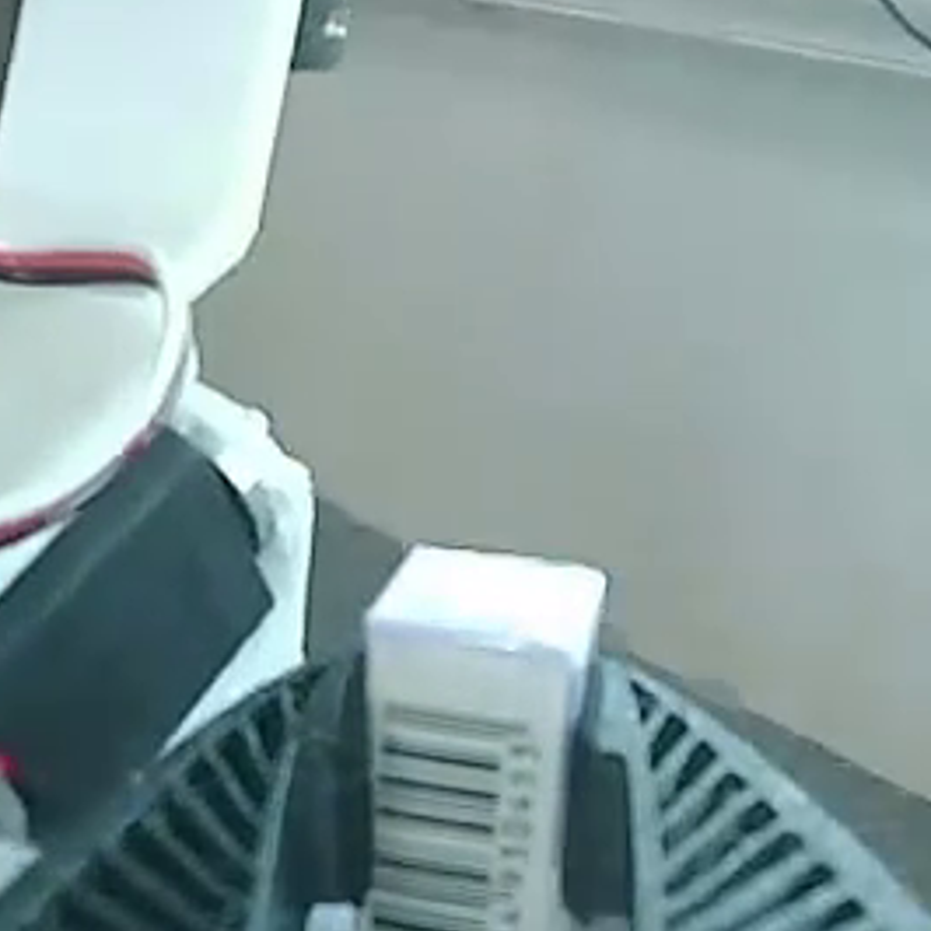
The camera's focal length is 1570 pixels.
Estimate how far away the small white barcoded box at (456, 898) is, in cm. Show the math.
True span ≈ 1.5 cm
Opposite edges: (371, 890), (562, 910)
Span in pixels = √((562 - 371)² + (910 - 890)²) = 192 px
Depth = focal length · true span / span in pixels = 1570 · 1.5 / 192 = 12.3 cm
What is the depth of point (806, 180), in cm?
50.2
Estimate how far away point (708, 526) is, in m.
0.57
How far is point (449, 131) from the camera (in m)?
0.60
